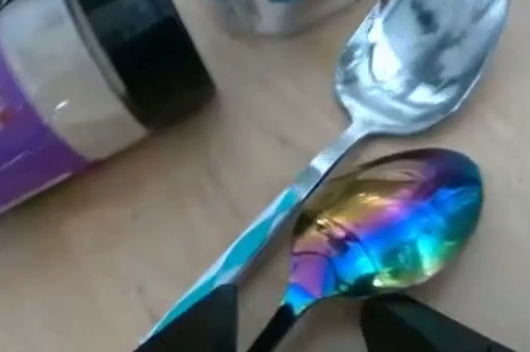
Input: Measured from the plain silver spoon at (x=419, y=32), is the iridescent spoon at (x=383, y=234) up or down in the camera frame?
a. down
b. up
Output: a
Input: Is the gripper to the left or right of the iridescent spoon at (x=383, y=234) in the image?
a. right
b. left
Output: b
Input: Which lateral direction in the image, right or left, should the plain silver spoon at (x=419, y=32) be shifted to align with the gripper?
a. left
b. right
Output: a
